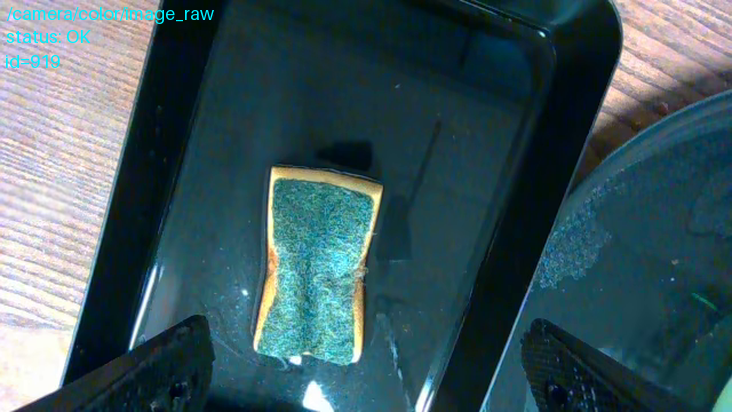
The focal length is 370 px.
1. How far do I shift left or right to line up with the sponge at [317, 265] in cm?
Left by 2.4 cm
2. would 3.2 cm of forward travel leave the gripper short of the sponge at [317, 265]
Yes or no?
Yes
